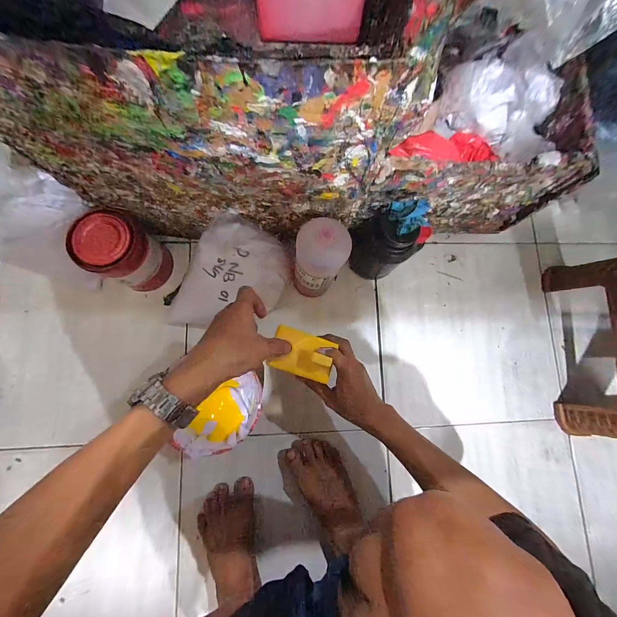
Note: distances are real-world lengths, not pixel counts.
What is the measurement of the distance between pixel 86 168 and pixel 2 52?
149mm

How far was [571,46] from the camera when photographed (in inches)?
6.94

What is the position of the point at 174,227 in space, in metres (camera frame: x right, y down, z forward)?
(-0.260, -0.158, 0.534)

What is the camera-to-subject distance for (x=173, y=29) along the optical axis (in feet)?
0.827

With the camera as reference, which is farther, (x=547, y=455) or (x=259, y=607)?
(x=547, y=455)

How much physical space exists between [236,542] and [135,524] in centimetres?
19.7

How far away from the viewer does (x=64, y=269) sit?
0.523 metres

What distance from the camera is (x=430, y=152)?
1.500 feet

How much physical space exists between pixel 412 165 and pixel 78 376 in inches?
27.56

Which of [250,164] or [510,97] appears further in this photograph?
[510,97]

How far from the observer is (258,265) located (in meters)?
0.490

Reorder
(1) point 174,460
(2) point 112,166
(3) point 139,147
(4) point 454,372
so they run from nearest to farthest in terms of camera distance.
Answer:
1. (3) point 139,147
2. (2) point 112,166
3. (1) point 174,460
4. (4) point 454,372

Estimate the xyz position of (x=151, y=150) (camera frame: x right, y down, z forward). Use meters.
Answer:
(-0.173, -0.174, 0.303)

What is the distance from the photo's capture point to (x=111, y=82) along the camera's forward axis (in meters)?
0.222

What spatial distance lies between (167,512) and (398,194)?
2.300 ft

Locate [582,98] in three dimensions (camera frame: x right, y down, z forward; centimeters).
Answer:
(40.1, -30.7, 40.2)

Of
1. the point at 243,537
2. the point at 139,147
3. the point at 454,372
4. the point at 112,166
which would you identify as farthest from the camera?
the point at 454,372

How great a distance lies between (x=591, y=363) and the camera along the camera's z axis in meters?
0.594

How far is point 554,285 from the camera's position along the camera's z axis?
61.5 centimetres

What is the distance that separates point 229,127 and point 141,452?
296 millimetres

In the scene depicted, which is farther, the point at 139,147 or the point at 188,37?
the point at 139,147

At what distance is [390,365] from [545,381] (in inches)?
13.53

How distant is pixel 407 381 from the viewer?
0.577 metres
